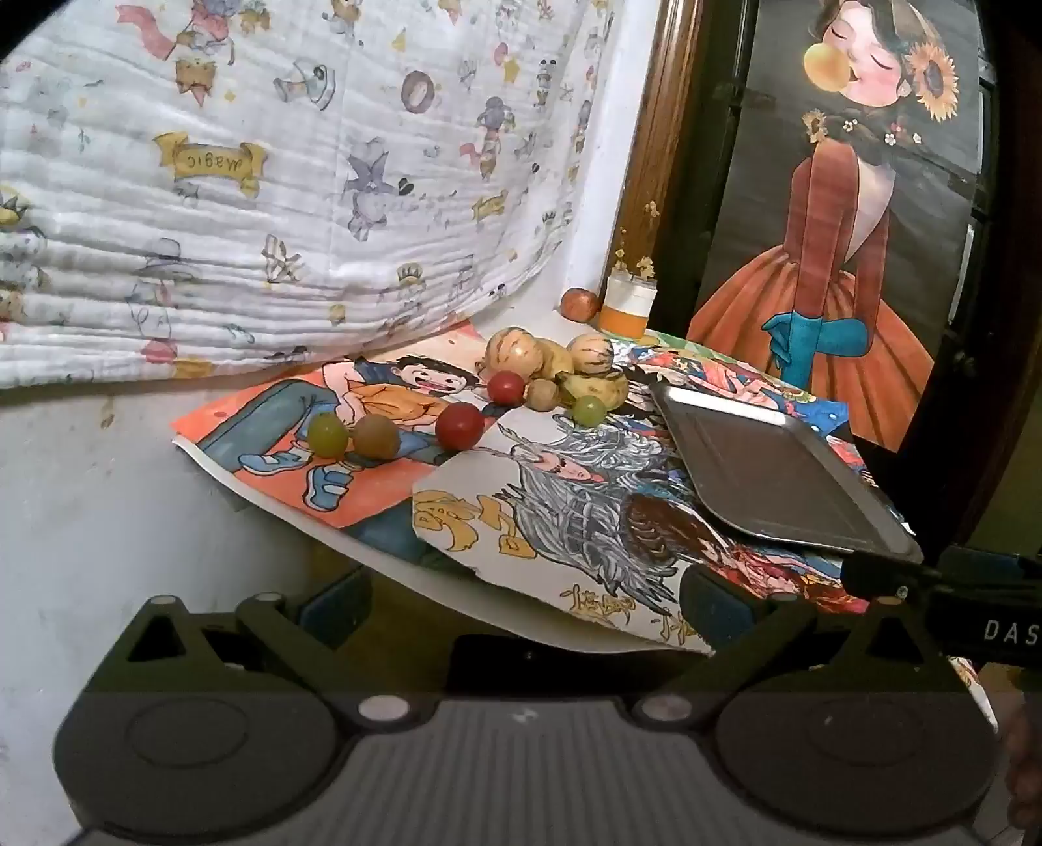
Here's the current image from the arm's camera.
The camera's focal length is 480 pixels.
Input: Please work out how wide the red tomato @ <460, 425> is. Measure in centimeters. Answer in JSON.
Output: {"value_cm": 3.3}
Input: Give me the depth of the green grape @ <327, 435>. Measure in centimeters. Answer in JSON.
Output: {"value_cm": 25.1}
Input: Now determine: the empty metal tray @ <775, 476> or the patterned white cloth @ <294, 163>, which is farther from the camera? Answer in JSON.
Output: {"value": "empty metal tray"}
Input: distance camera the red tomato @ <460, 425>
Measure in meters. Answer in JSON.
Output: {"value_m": 0.290}
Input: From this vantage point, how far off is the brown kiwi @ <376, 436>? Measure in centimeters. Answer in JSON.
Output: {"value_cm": 26.0}
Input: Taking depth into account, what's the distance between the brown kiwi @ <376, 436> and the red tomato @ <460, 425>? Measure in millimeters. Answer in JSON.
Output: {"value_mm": 53}
